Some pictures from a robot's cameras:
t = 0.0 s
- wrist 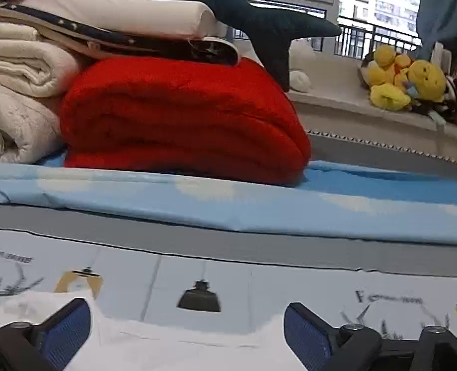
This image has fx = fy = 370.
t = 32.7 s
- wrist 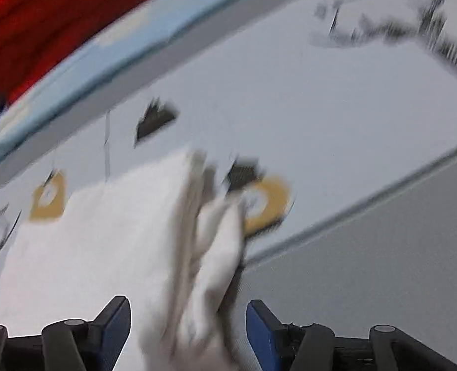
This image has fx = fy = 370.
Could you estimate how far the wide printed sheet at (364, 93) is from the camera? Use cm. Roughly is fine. About 30 cm.
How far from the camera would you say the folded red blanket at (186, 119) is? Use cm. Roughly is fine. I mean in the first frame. About 77 cm.
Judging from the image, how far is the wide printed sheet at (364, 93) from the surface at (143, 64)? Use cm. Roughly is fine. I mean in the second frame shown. About 35 cm.
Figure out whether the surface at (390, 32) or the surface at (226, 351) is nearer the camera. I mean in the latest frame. The surface at (226, 351).
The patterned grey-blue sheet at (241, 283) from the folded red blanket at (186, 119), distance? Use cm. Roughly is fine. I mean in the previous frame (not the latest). About 39 cm.
